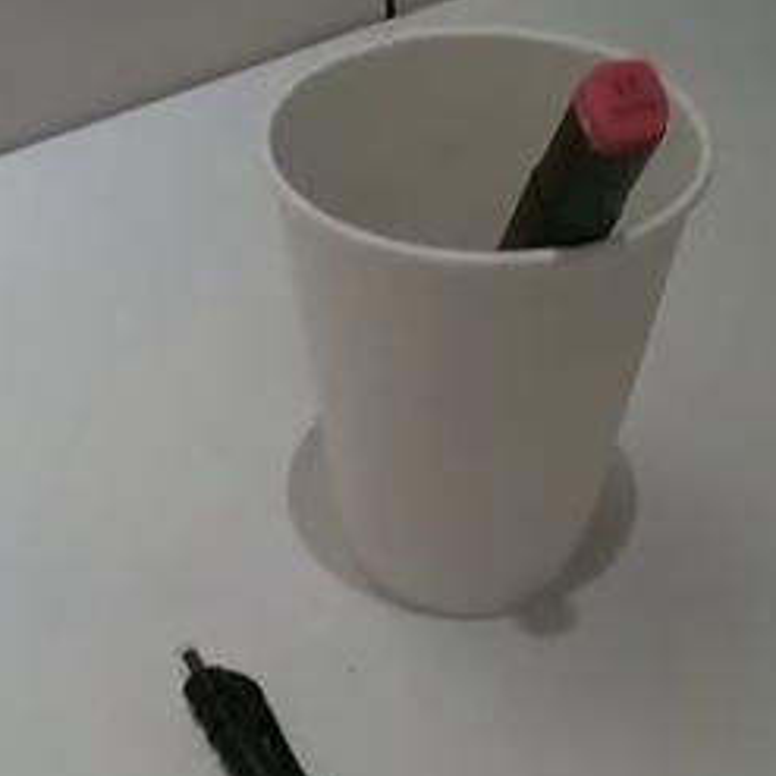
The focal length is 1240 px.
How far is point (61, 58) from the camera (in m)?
0.442
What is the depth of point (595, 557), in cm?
32.2
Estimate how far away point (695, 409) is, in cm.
36.1
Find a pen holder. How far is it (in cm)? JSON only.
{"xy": [472, 384], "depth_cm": 23.8}
